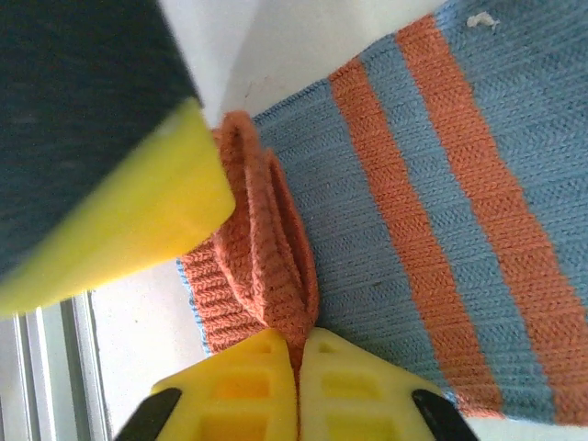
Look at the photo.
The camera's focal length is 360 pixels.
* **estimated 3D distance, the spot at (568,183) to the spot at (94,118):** 84 millimeters
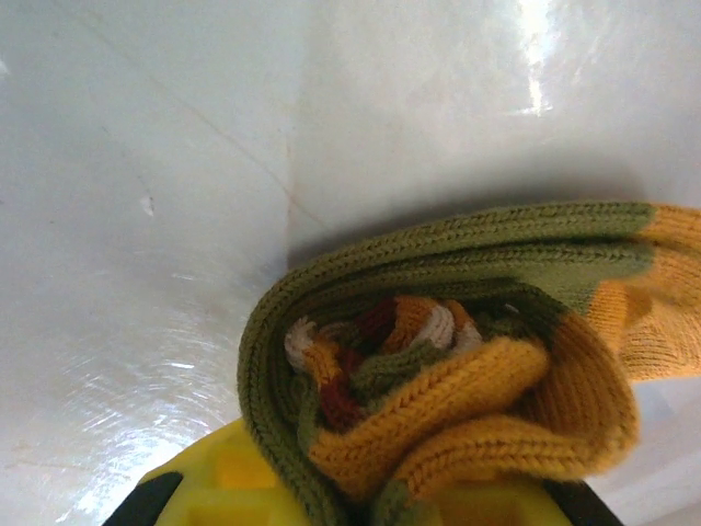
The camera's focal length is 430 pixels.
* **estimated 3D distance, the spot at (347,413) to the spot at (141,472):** 77 millimeters
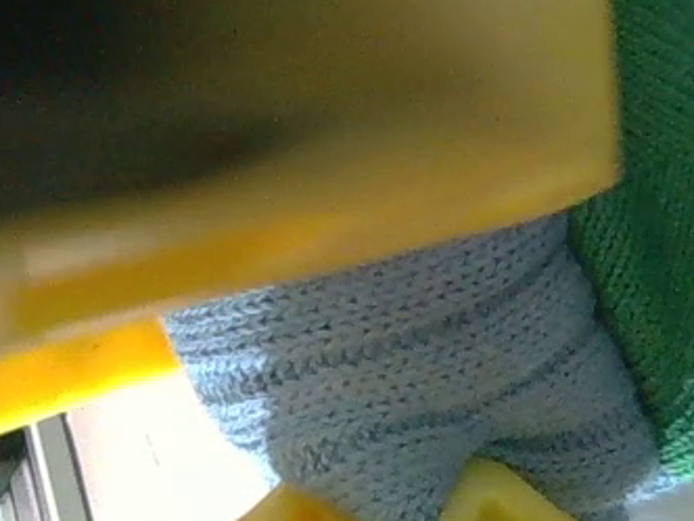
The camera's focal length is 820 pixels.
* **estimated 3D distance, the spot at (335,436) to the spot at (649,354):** 37 millimeters
